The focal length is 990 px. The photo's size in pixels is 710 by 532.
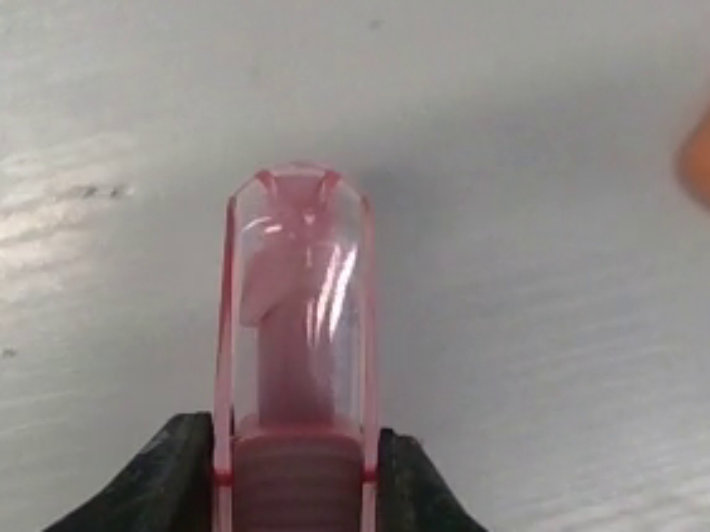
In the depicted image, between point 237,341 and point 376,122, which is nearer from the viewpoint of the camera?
point 237,341

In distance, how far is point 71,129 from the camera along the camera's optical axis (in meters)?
0.183

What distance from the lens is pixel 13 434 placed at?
0.182m

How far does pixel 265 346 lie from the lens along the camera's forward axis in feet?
0.438

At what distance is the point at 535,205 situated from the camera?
200 millimetres

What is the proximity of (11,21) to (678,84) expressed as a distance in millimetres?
131

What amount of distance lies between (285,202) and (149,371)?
0.067 m

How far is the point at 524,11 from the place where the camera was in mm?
199

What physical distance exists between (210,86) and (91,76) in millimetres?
22

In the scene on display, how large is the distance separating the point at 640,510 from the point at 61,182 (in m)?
0.134

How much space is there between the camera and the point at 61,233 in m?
0.183

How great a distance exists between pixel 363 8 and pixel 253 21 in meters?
0.021

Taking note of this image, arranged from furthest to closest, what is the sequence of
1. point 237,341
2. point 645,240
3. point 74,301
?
1. point 645,240
2. point 74,301
3. point 237,341

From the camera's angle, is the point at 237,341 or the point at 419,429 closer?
the point at 237,341

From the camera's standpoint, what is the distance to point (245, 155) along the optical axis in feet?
0.621

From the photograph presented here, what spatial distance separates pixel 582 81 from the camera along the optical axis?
20.2 cm

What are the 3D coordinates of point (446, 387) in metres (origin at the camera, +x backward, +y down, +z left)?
(-0.198, 0.024, -0.018)

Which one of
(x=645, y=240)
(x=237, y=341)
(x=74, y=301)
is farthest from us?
(x=645, y=240)

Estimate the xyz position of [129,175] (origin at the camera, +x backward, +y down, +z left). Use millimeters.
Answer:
(-185, -17, 42)

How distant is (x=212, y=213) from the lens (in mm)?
188

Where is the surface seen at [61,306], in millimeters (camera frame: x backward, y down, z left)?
(-183, 8, 55)

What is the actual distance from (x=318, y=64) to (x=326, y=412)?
0.265ft
